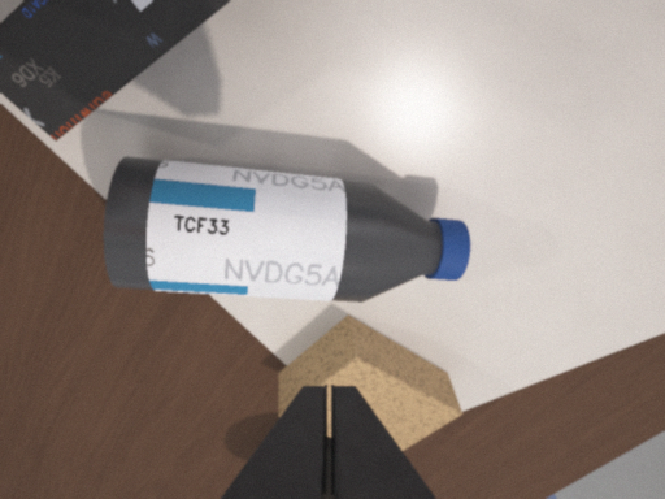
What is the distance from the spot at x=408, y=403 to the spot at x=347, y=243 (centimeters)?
15.0 cm.
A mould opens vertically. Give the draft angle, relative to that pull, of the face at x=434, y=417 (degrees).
90°.
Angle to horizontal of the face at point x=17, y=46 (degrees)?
0°.
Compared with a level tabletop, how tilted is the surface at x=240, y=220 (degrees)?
45°.
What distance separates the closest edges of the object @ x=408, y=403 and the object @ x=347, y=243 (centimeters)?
4.8 cm.
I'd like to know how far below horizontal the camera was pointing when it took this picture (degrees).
52°.
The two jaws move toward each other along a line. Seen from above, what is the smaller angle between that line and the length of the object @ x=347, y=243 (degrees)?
9°.
